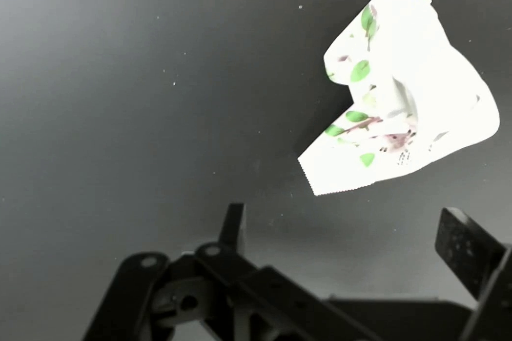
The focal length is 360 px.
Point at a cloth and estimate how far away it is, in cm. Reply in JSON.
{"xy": [421, 113], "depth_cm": 22.0}
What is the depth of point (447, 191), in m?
0.382
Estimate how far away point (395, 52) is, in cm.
22.6
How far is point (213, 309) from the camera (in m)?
0.117
